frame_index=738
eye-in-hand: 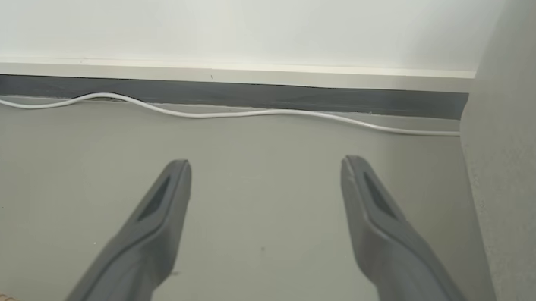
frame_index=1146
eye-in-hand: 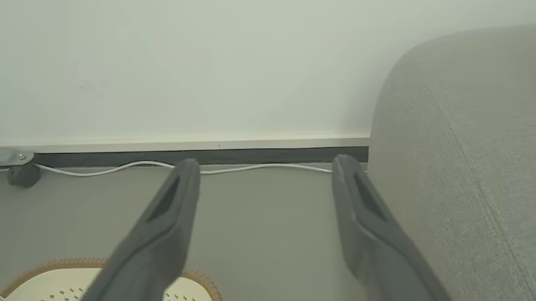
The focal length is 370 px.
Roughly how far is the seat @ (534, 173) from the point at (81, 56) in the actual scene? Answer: It comes to 73.1 cm.
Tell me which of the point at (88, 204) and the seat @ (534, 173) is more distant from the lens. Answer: The point at (88, 204) is further away.
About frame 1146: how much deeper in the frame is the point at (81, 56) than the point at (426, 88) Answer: By about 30.1 cm.
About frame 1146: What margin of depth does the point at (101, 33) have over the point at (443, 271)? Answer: The point at (101, 33) is 38.5 cm farther back.
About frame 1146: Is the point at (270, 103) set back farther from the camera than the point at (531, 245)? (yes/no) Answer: yes
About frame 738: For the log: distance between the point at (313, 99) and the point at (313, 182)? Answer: Straight line: 13.5 cm.
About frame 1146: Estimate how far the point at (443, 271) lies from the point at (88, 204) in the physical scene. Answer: They're about 71.6 cm apart.
